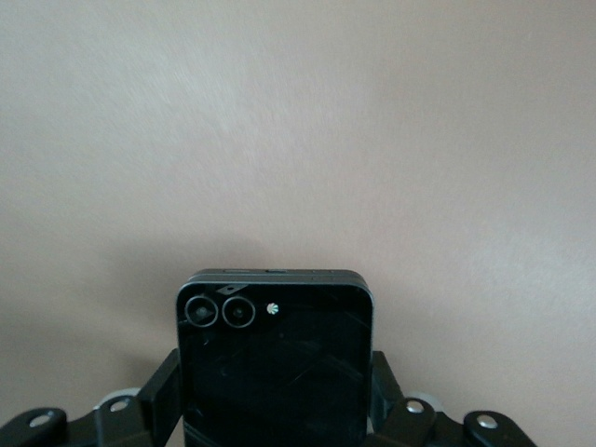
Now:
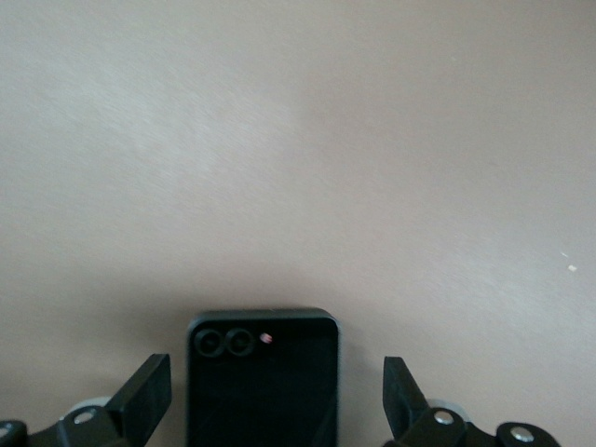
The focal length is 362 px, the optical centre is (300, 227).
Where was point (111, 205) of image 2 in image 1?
[198, 181]
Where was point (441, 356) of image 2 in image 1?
[500, 333]
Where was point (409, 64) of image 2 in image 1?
[482, 45]
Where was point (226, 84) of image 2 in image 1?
[304, 67]
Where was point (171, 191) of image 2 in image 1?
[252, 169]
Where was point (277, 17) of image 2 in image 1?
[354, 0]
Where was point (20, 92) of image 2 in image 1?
[122, 78]
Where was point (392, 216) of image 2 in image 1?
[458, 196]
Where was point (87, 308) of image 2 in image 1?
[177, 274]
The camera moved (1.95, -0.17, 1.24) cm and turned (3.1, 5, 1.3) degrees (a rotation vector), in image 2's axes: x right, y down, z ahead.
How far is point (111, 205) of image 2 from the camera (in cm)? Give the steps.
Match in image 1: (198, 181)
Lens distortion: small
Corrected for the turn = (198, 181) rotated by (-3.1, -5, -1.3) degrees = (163, 202)
Shift in x = 163 - 111 = 52 px
Pixels from centre = 163 - 300 = -137 px
Depth = (focal length × move right - pixels from centre × move ahead) / shift = (362 × 1.95 - (-137) × 1.24) / 52 = (705.9 - (-169.88)) / 52 = 875.78 / 52 = 16.8 cm
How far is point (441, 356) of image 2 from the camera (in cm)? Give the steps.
Match in image 1: (500, 333)
Lens distortion: small
Corrected for the turn = (500, 333) rotated by (-3.1, -5, -1.3) degrees = (466, 345)
Shift in x = 466 - 441 = 25 px
Pixels from centre = 466 - 300 = 166 px
Depth = (focal length × move right - pixels from centre × move ahead) / shift = (362 × 1.95 - 166 × 1.24) / 25 = (705.9 - 205.84) / 25 = 500.06 / 25 = 20.0 cm
